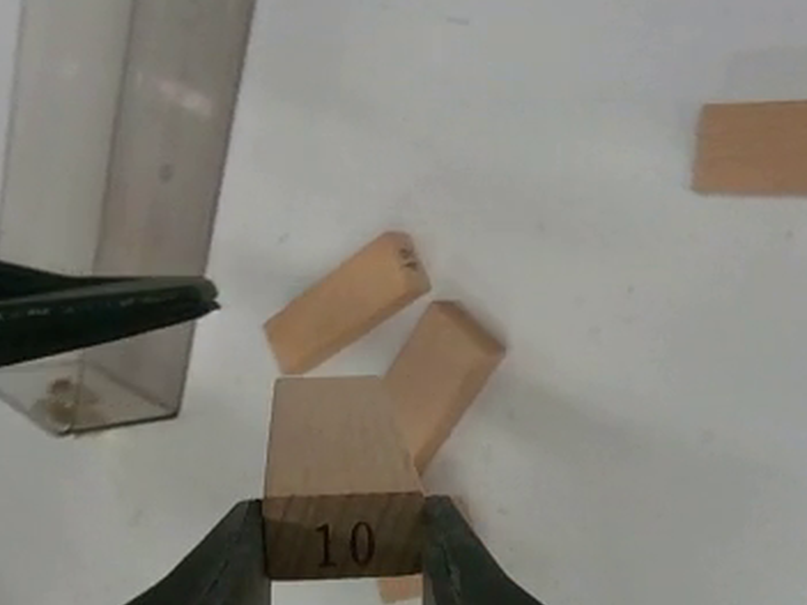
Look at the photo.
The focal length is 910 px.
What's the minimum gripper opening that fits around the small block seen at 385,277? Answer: approximately 2.7cm
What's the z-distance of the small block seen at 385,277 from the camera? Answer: approximately 33.7cm
